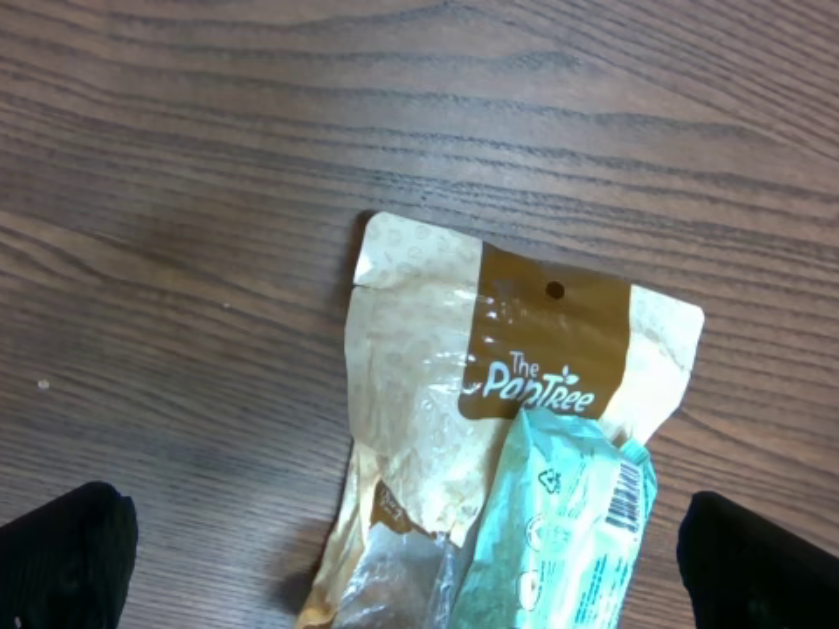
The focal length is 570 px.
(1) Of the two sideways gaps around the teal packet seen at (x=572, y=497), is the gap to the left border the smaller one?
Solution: no
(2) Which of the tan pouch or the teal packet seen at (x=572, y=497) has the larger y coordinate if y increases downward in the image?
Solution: the teal packet
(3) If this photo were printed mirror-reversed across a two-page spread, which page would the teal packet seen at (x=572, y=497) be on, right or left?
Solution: left
